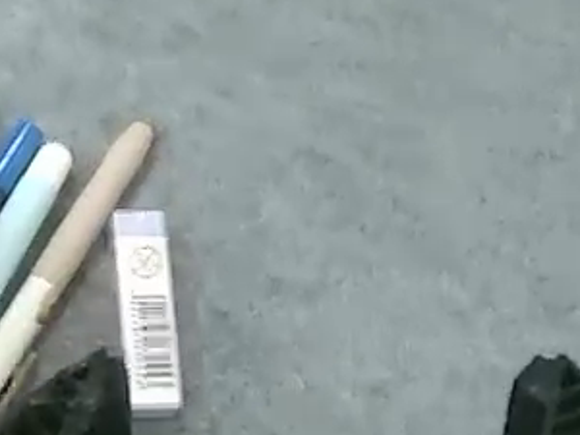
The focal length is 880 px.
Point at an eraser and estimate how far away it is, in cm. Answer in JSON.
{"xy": [145, 314], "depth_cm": 25.0}
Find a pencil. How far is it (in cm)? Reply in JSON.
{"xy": [74, 242], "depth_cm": 26.1}
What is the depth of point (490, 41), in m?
0.332
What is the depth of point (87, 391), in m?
0.122
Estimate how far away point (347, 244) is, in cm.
28.9
